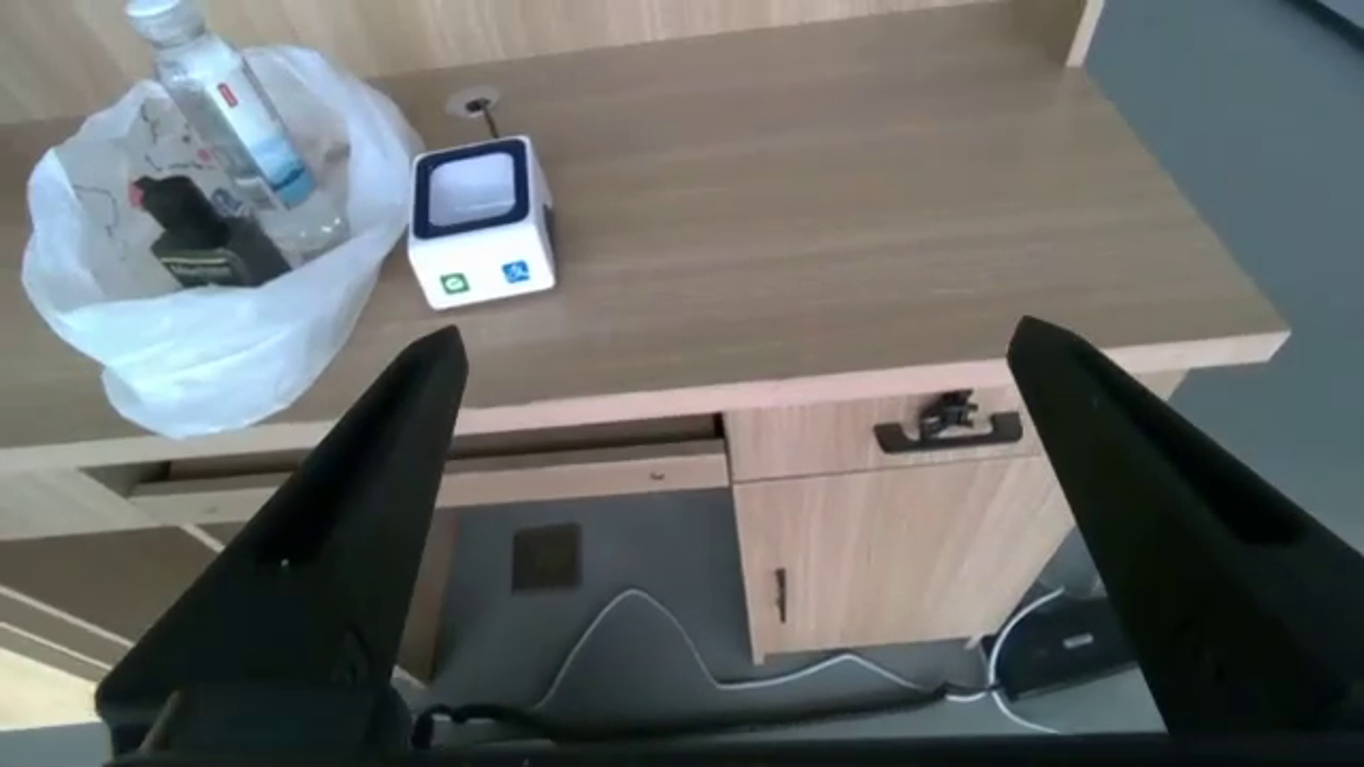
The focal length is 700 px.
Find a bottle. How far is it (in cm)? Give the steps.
Pixel: (205, 75)
Opposite edges: (204, 142), (267, 99)
Size in pixels = √((267 − 204)² + (142 − 99)²) = 76 px
Physical size ≈ 5.6 cm
Distance from the camera = focal length × physical size / size in pixels = 700 × 5.6 / 76 = 51.6 cm
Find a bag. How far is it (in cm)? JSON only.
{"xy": [209, 352], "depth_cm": 43.8}
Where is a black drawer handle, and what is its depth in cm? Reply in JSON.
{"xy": [949, 414], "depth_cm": 52.0}
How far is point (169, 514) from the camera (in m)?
0.602
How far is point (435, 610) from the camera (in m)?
1.100
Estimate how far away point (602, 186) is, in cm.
61.5
